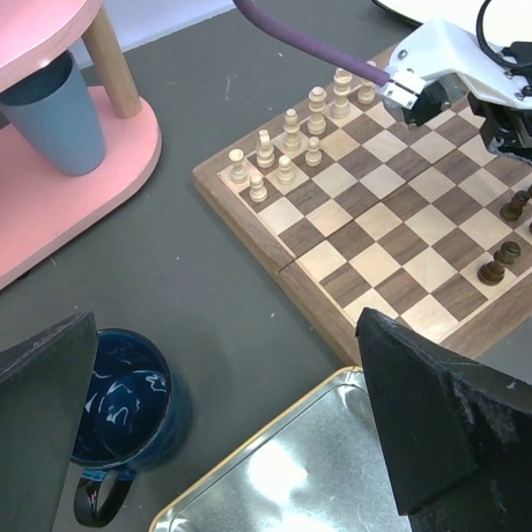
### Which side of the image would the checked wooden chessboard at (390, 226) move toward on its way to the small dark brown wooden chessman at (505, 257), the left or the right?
Right

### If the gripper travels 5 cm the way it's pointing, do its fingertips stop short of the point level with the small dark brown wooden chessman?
Yes

